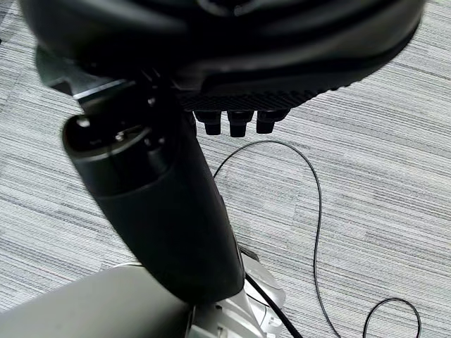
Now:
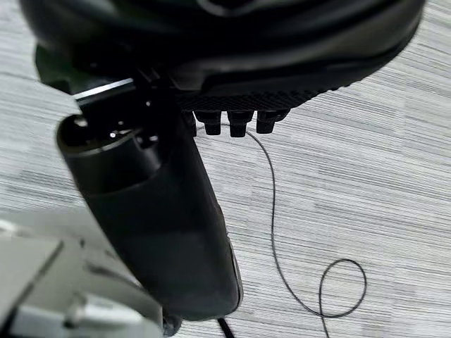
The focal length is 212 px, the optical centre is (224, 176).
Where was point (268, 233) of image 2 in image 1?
[310, 258]
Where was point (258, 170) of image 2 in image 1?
[304, 188]
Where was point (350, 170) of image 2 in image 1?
[412, 198]
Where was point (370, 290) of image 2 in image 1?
[423, 336]
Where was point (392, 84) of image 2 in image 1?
out of view
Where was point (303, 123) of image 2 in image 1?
[358, 141]
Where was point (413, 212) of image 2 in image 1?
out of view
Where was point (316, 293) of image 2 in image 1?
[361, 332]
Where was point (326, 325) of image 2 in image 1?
out of view
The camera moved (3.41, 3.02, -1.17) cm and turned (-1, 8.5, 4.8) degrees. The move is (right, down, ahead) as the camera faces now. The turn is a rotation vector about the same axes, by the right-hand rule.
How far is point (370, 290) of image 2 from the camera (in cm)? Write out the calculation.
Same point in image 1: (423, 336)
Lens distortion: too large to triangulate
Depth ≈ 65.8 cm
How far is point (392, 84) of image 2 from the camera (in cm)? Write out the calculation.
Same point in image 1: out of view, so can't triangulate
Depth ≈ 76.6 cm
